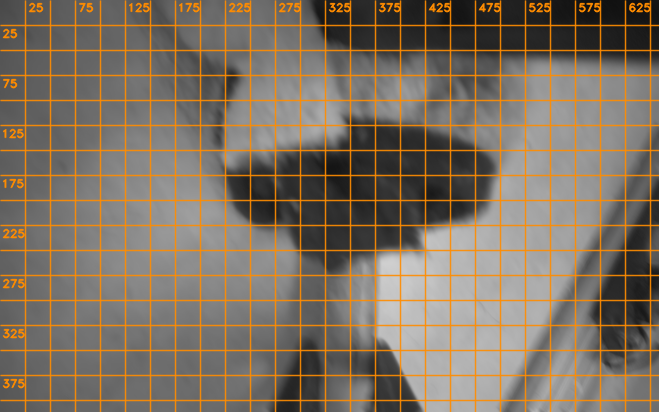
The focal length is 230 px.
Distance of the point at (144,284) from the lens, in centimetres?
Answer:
7.0 cm
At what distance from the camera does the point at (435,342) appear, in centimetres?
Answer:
12.3 cm
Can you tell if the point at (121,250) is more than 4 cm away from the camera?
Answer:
yes
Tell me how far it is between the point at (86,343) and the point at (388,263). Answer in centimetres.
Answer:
10.5 cm
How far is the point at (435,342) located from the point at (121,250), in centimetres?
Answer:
13.9 cm
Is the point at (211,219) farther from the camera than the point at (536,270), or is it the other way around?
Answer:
the point at (536,270)
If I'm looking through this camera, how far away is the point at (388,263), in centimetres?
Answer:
10.6 cm
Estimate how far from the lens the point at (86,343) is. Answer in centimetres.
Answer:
6.6 cm
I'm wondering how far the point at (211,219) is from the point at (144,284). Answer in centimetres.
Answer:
2.6 cm
